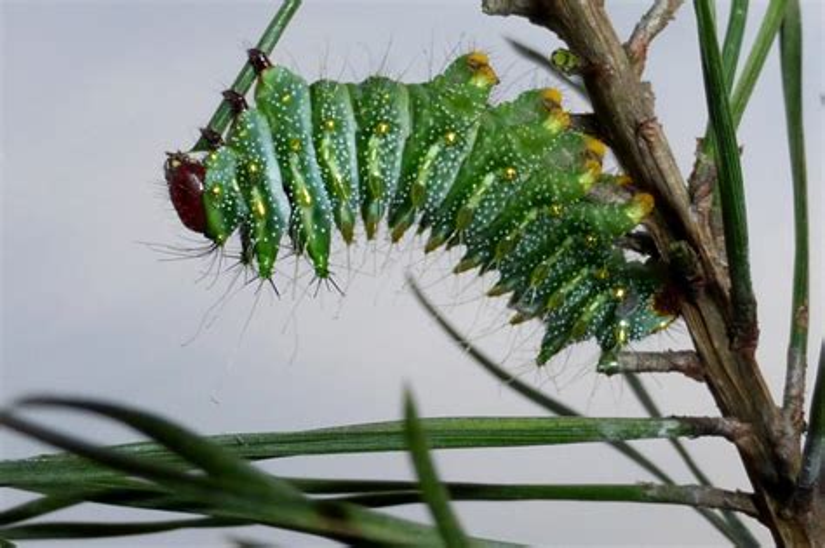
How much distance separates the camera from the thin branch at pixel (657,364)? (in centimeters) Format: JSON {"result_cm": 19.0}
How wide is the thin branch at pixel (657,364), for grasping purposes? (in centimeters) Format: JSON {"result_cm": 0.2}
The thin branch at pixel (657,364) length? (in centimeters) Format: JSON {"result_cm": 1.0}
